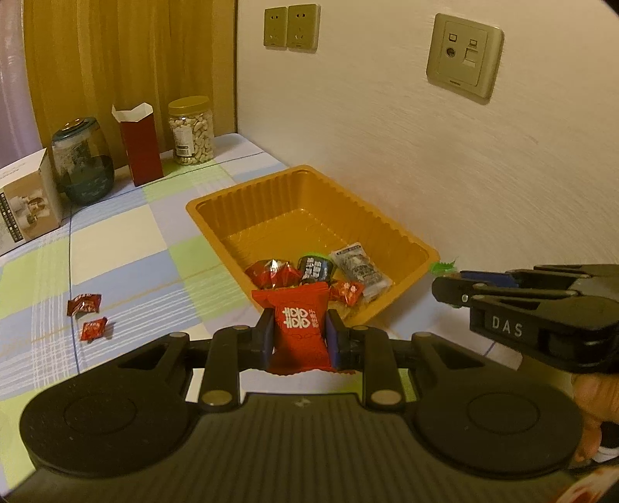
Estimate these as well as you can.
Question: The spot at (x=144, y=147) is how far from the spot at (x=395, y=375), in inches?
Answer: Around 22.7 inches

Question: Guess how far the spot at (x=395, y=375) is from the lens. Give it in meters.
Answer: Around 0.070 meters

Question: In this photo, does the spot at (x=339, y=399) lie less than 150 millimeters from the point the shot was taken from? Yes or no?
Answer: Yes

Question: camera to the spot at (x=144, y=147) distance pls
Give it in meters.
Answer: Around 0.485 meters

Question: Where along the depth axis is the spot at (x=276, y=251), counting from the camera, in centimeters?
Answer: Around 40.7 centimeters

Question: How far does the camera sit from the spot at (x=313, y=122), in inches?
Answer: Around 19.2 inches

